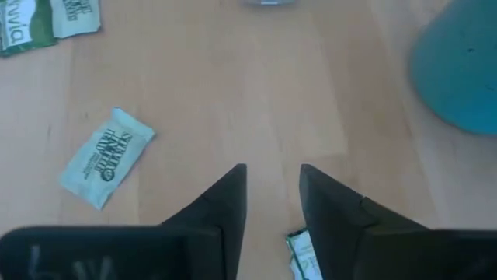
Question: The arm sets a ruler down so it separates the teal mug seen at 453,65 from the green packet seen at 26,34. Which side of the ruler is the teal mug seen at 453,65 on in the image, left or right?
Answer: right

Question: For a narrow frame that holds only half the photo, right or left, which half should go in so the green packet seen at 26,34 is included?
Answer: left

Question: If this image were spun half a turn, would the gripper appear left of the teal mug seen at 453,65?
Answer: no

